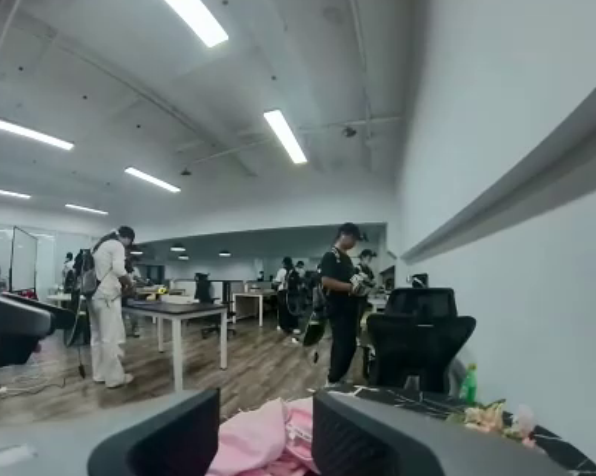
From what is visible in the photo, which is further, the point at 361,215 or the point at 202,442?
the point at 361,215

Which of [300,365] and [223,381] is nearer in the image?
[223,381]

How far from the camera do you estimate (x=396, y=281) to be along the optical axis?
400.0cm

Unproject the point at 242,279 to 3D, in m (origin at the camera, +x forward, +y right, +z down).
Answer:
(5.029, -1.292, 0.950)

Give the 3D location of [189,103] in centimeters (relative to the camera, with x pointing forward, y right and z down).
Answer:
(276.3, -143.8, -194.1)

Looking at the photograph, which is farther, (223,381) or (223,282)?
(223,282)

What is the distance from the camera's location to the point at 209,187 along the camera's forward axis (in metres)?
4.949

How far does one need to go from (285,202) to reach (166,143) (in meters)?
2.520

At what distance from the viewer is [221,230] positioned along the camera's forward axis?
482.1cm

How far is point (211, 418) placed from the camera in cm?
6.8

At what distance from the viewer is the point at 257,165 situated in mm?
4475

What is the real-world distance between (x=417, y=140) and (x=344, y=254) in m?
1.481

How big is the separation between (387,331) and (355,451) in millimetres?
1113

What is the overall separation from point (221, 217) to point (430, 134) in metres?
4.188

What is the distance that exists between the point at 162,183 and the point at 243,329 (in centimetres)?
325.3

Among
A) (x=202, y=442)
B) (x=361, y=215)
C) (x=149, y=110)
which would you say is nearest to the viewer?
(x=202, y=442)

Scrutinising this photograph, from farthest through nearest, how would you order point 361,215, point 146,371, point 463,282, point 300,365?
1. point 361,215
2. point 300,365
3. point 146,371
4. point 463,282

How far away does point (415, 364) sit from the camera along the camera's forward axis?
999 millimetres

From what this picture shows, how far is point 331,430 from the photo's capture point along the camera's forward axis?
0.225ft

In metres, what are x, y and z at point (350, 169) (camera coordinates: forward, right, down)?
(4.307, 1.005, -1.309)

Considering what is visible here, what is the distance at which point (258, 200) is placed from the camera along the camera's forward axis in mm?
4737

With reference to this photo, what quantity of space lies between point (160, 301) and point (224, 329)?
80.6 centimetres

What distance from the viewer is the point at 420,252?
2928 millimetres
